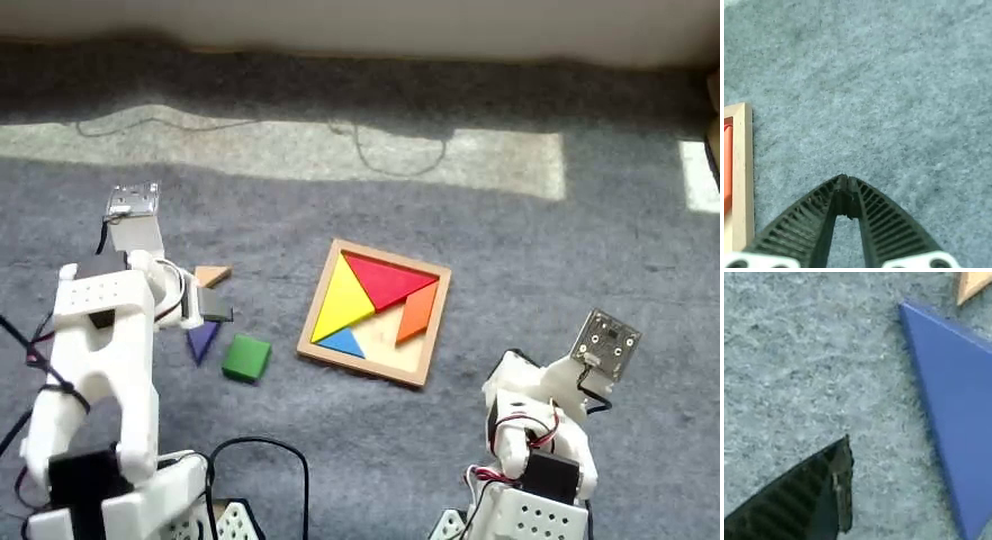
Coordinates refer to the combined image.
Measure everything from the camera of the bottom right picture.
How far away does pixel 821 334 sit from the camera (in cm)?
14.0

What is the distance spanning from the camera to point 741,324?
0.462ft

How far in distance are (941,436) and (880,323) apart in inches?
1.22

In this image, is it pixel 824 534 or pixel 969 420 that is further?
pixel 969 420

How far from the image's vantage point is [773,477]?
6.05 inches

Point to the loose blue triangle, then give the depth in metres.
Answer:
(987,405), 0.135 metres

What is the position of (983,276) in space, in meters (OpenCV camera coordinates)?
(0.028, -0.028, 0.124)

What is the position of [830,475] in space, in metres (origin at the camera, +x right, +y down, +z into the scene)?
(-0.005, 0.014, 0.117)

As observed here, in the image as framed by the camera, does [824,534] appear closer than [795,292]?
Yes

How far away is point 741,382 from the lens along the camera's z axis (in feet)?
0.48

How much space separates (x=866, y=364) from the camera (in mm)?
142

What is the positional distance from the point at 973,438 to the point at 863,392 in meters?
0.03

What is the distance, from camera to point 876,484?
0.499ft

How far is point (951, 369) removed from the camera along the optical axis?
0.13 meters

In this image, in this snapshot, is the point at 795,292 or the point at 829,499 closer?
the point at 829,499

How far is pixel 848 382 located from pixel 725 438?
1.39 inches

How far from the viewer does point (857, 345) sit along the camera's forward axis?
0.14 metres
